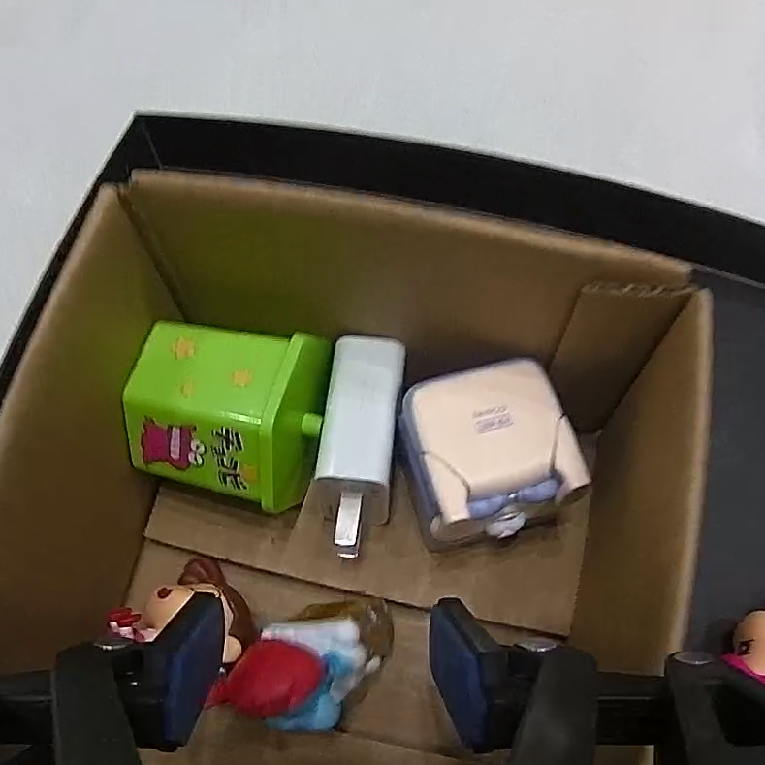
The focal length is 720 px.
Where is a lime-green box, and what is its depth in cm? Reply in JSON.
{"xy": [225, 408], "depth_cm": 19.4}
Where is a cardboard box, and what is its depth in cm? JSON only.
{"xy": [63, 531], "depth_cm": 18.5}
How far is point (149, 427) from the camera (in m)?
0.20
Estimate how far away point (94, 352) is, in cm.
18.5
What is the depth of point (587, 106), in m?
0.30
